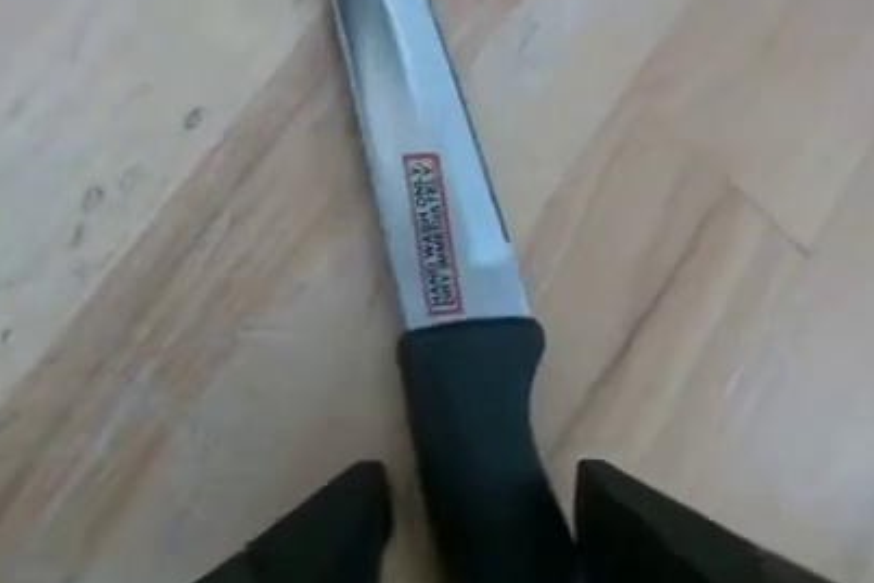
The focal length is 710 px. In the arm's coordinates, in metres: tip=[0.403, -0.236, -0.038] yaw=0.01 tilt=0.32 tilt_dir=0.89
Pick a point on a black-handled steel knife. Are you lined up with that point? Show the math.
Black-handled steel knife: pixel (454, 291)
Where the gripper would land: (467, 485)
Error right in the picture: about -0.004 m
Error up in the picture: about 0.030 m
Picture right, in the arm's axes = (cos(yaw), sin(yaw)) = (cos(0.01), sin(0.01)) = (1.000, 0.010)
Picture up, in the arm's axes = (-sin(yaw), cos(yaw)) = (-0.010, 1.000)
Move = error right * picture right + error up * picture up = -0.004 * (1.000, 0.010) + 0.030 * (-0.010, 1.000) = (-0.004, 0.030) m
Goal = tip + move = (0.403, -0.236) + (-0.004, 0.030) = (0.399, -0.206) m
Distance to move = sqrt((-0.004)^2 + 0.030^2) = 0.030 m
Lined up (within 0.02 m)? 0.030 >= 0.02, so no
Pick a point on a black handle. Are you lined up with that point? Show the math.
Black handle: pixel (482, 434)
Where the gripper would land: (467, 485)
Error right in the picture: about -0.001 m
Error up in the picture: about 0.010 m
Picture right, in the arm's axes = (cos(yaw), sin(yaw)) = (cos(0.01), sin(0.01)) = (1.000, 0.010)
Picture up, in the arm's axes = (-sin(yaw), cos(yaw)) = (-0.010, 1.000)
Move = error right * picture right + error up * picture up = -0.001 * (1.000, 0.010) + 0.010 * (-0.010, 1.000) = (-0.001, 0.010) m
Goal = tip + move = (0.403, -0.236) + (-0.001, 0.010) = (0.402, -0.226) m
Distance to move = sqrt((-0.001)^2 + 0.010^2) = 0.010 m
Lined up (within 0.02 m)? 0.010 < 0.02, so yes
